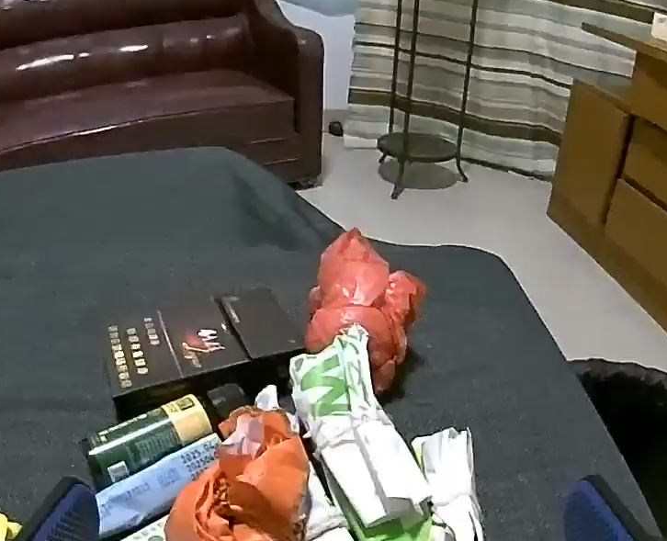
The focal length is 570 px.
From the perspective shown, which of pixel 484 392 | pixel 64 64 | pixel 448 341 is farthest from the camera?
pixel 64 64

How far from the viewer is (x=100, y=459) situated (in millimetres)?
164

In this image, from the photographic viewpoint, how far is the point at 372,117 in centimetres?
223.3

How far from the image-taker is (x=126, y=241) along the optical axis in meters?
0.397

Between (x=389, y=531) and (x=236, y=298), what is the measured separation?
12.4 centimetres

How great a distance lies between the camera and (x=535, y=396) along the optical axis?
0.244m

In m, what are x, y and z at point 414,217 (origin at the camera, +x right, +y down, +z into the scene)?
(0.253, -0.168, 1.761)

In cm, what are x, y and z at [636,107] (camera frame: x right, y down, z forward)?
(75.8, -42.8, 125.2)

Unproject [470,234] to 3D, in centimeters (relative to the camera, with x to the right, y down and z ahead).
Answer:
(41.2, -11.2, 167.9)

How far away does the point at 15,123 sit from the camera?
1.535 m

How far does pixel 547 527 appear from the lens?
7.18 inches

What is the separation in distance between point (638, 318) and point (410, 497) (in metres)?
1.411

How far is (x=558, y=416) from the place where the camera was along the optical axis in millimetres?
233

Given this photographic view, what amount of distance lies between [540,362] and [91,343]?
0.736 ft

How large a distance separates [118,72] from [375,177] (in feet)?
3.278

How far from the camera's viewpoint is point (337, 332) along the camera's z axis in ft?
0.683

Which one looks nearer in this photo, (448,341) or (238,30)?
(448,341)

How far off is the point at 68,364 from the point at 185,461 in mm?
120

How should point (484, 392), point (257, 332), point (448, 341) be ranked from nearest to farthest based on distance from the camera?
point (257, 332)
point (484, 392)
point (448, 341)

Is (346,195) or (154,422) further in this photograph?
(346,195)

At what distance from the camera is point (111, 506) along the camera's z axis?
6.11 inches

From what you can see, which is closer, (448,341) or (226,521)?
(226,521)

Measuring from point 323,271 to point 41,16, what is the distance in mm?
2023
